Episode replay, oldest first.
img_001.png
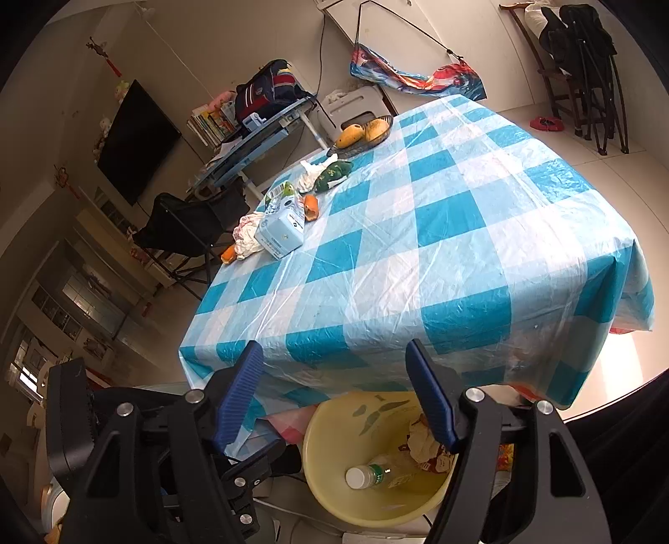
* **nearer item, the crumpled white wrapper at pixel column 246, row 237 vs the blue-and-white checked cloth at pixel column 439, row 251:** The blue-and-white checked cloth
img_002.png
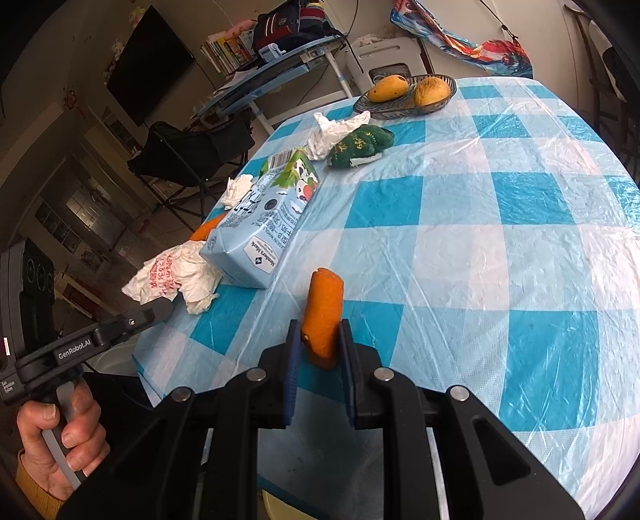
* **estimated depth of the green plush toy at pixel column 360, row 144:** 20.2 cm
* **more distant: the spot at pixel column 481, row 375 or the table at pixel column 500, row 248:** The table at pixel column 500, row 248
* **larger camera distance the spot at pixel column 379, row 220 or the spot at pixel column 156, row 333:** The spot at pixel column 156, row 333
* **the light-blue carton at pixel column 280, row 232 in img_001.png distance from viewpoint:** 28.1 cm
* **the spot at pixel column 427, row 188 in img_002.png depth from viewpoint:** 16.1 cm
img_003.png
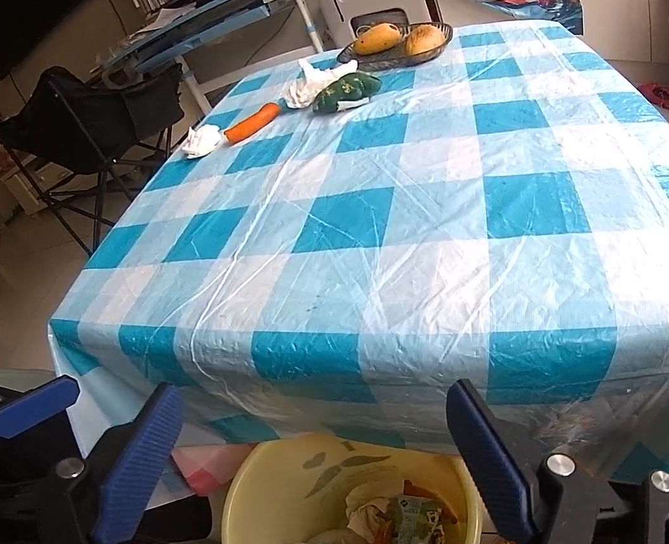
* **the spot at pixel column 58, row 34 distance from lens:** 147.8 cm
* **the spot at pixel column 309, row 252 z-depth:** 22.0 cm
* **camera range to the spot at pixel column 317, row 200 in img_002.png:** 21.3 cm
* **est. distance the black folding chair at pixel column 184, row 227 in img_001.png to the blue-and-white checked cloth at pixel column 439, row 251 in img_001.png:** 110.5 cm
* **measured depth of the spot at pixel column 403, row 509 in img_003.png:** 40.7 cm
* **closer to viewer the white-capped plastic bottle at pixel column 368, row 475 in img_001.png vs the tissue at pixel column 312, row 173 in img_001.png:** The white-capped plastic bottle
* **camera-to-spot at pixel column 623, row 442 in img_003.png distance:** 18.0 cm
